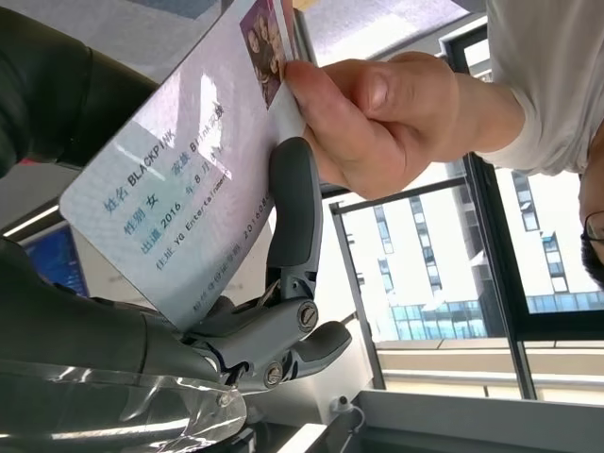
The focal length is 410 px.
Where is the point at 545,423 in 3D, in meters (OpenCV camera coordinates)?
(1.844, 1.496, 3.163)

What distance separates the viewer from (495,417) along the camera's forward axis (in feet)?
11.028

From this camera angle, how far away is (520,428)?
10.710 ft

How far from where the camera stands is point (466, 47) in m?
3.453

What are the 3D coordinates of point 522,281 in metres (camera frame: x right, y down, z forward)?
(1.818, 0.460, 3.471)

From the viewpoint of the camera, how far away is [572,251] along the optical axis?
3.270m

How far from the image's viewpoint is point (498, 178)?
137.38 inches

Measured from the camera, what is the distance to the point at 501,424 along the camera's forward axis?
131.48 inches

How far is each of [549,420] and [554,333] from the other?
0.665m

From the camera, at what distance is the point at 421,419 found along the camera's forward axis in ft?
12.205

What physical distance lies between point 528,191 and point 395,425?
2.399m

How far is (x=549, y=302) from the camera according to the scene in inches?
133.16

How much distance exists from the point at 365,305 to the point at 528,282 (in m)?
1.631

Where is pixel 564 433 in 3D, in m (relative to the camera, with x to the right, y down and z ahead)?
(1.940, 1.538, 3.096)

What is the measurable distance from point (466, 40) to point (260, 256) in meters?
2.468

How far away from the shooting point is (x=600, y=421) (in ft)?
9.747
